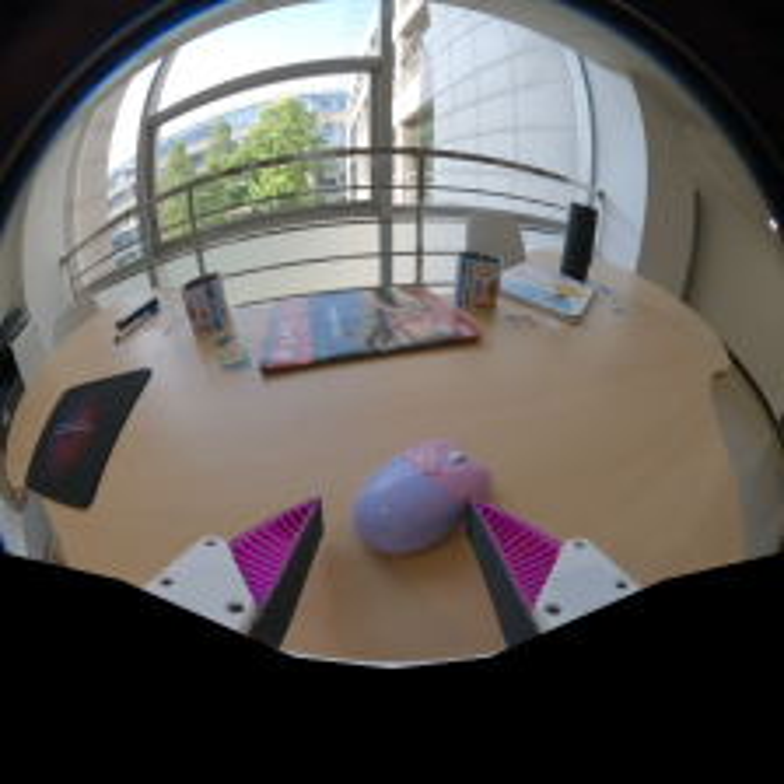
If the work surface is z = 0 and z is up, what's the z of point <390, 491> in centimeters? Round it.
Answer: 4 cm
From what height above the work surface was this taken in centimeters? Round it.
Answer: 20 cm
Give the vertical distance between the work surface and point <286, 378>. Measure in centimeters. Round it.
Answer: 0 cm
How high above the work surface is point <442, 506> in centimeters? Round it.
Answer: 4 cm
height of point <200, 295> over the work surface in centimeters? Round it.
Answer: 7 cm
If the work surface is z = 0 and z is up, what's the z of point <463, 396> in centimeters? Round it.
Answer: 0 cm
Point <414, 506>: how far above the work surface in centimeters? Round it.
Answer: 4 cm
